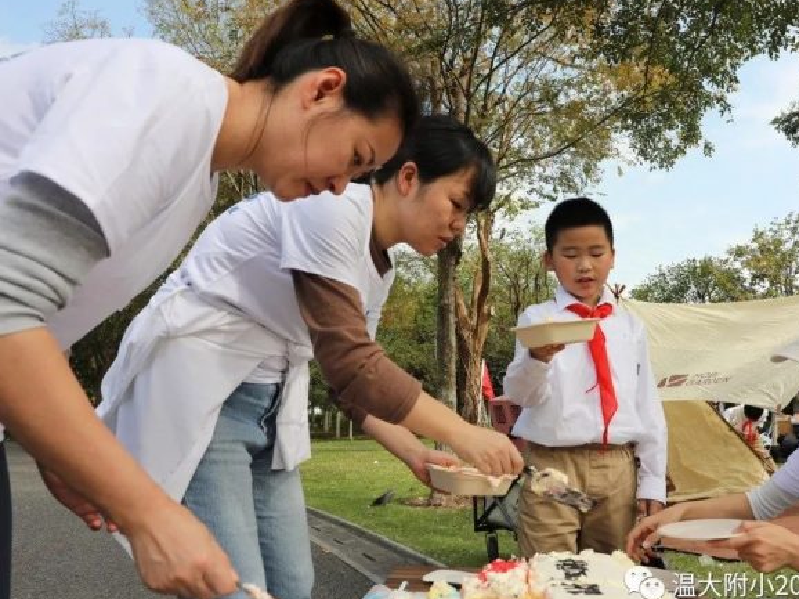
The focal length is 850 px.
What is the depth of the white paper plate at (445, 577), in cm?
252.0
